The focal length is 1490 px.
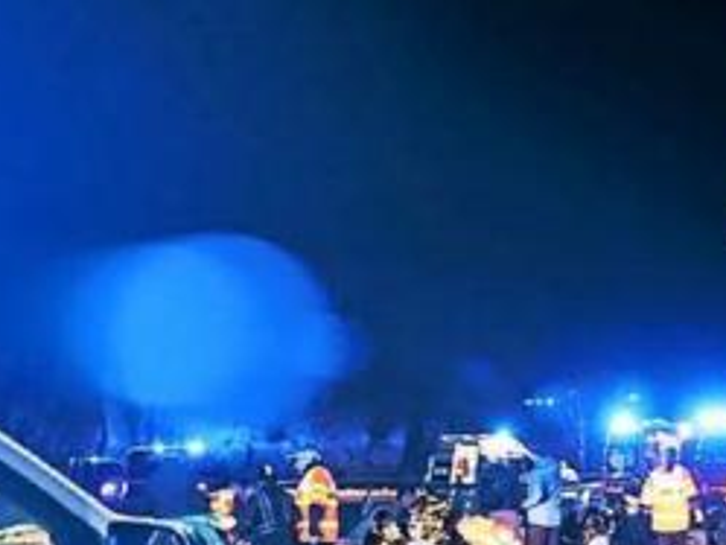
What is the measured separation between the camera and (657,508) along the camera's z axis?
57.3 feet

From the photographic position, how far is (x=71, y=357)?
3483 centimetres

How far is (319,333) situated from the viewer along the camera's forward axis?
4140cm

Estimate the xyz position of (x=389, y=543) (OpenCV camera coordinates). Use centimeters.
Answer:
(28, 286, 1576)

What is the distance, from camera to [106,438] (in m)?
27.0

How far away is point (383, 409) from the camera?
3818cm

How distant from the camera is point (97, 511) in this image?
122 inches

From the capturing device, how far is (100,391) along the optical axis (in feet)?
107

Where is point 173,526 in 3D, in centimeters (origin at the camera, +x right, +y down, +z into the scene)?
(-39, 53, 319)

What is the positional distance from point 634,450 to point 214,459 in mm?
10964

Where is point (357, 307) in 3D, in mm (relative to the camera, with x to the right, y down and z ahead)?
(-116, 990, 42252)

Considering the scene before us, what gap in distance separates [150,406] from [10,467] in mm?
31261

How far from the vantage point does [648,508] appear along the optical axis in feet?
59.3

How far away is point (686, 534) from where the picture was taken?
17.8 metres
